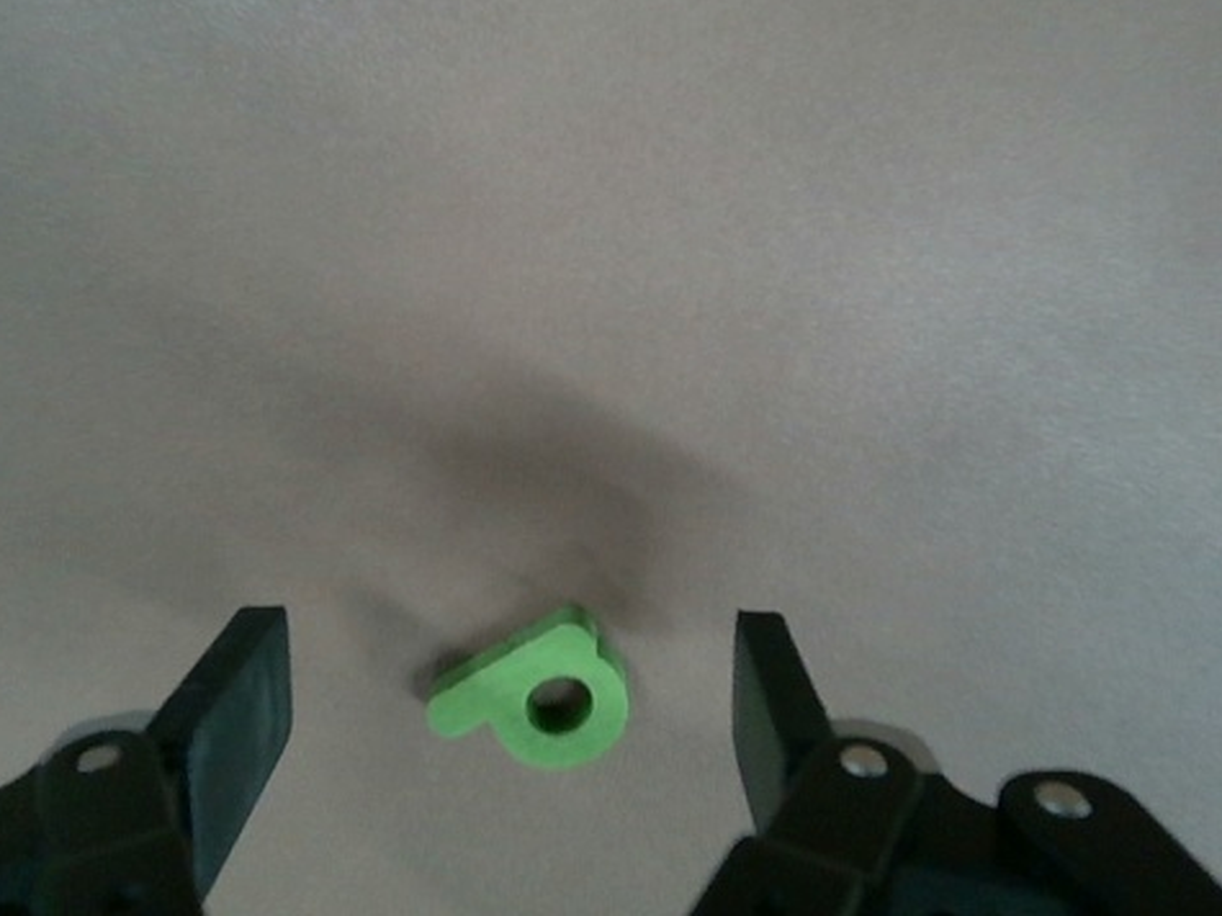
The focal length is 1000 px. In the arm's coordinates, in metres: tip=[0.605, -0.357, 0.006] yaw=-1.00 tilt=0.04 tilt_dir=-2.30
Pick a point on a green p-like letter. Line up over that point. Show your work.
Green p-like letter: pixel (549, 685)
Where the gripper would land: (509, 677)
Gap right in the image ≈ 0.006 m
Gap up in the image ≈ -0.005 m
Image right, in the arm's axes = (cos(yaw), sin(yaw)) = (cos(-1.00), sin(-1.00)) = (0.540, -0.841)
Image up, in the arm's axes = (-sin(yaw), cos(yaw)) = (0.841, 0.540)
Move = gap right × image right + gap up × image up = 0.006 × (0.540, -0.841) + (-0.005) × (0.841, 0.540) = (-0.001, -0.008) m
Target = tip + move = (0.605, -0.357) + (-0.001, -0.008) = (0.604, -0.365) m
Length of the move = √((-0.001)² + (-0.008)²) = 0.008 m
Lined up already (within 0.02 m)? 0.008 < 0.02, so yes
